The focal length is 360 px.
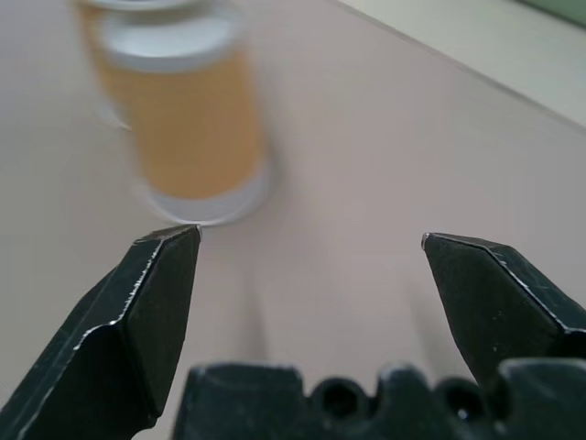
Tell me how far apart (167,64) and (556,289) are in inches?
5.12

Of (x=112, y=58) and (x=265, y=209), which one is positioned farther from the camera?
(x=265, y=209)

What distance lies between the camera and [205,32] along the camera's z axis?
0.135 m

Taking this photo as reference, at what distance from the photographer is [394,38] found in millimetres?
344

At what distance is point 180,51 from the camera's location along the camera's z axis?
127 millimetres

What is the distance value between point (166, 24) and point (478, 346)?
0.147 metres

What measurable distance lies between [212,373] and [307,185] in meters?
0.179

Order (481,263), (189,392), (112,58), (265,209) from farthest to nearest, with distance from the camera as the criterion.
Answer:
(265,209) → (112,58) → (481,263) → (189,392)

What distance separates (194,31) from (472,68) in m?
0.261

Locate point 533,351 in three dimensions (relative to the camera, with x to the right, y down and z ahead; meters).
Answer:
(0.044, 0.024, 0.063)

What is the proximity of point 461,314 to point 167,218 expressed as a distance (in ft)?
0.539

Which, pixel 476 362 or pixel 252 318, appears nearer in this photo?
pixel 476 362

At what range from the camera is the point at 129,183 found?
0.721ft

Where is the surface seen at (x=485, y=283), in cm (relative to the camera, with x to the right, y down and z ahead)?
(4.2, 1.4, 7.6)

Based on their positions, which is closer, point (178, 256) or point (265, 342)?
point (178, 256)

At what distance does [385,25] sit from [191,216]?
27.9cm

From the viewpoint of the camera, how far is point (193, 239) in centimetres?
9.7

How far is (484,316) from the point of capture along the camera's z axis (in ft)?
0.251

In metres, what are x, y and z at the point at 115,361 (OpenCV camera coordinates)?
(-0.029, 0.024, 0.060)

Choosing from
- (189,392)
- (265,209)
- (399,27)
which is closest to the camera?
(189,392)

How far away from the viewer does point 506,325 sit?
70 millimetres

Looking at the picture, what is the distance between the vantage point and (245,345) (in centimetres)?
16.4

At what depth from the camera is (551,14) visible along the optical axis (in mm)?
350
